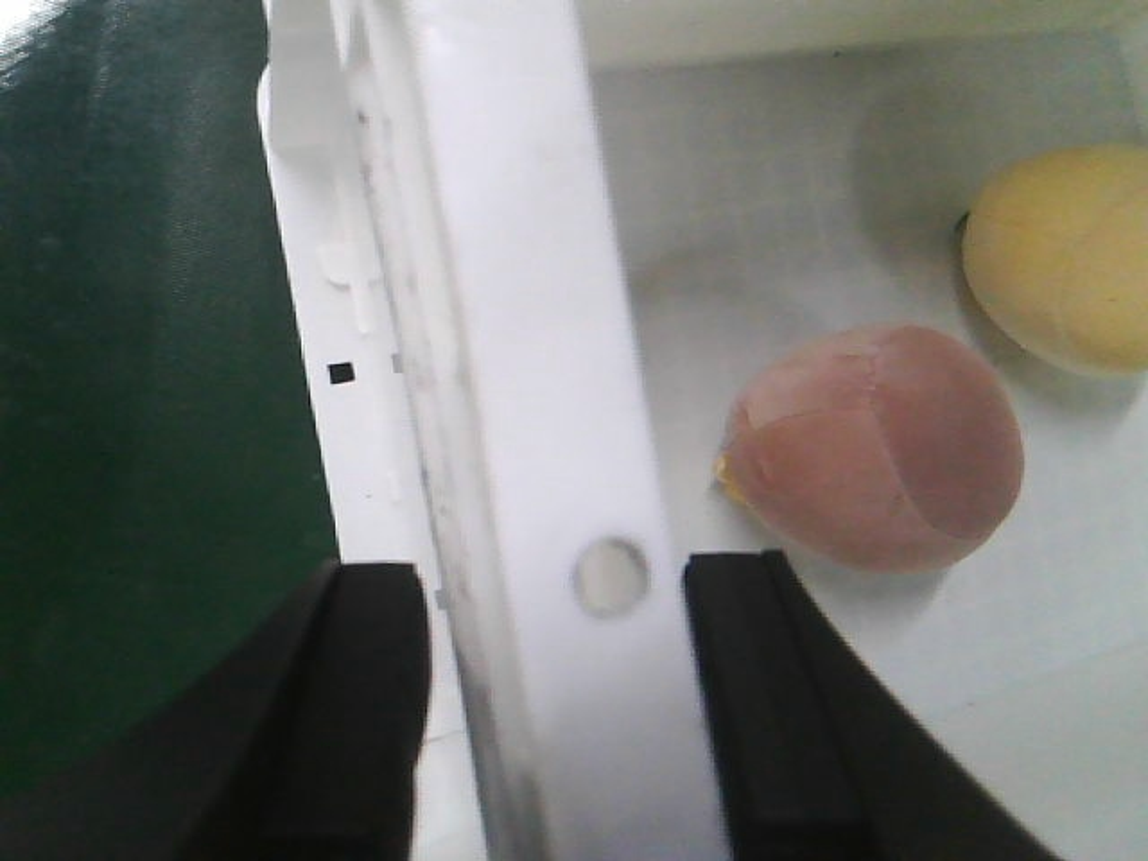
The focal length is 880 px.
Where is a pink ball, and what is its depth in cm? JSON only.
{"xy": [874, 449], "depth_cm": 24.4}
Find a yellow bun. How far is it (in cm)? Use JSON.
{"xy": [1059, 225], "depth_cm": 27.8}
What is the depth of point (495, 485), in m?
0.083
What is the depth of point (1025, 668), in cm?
33.3
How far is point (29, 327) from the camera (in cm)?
26.3
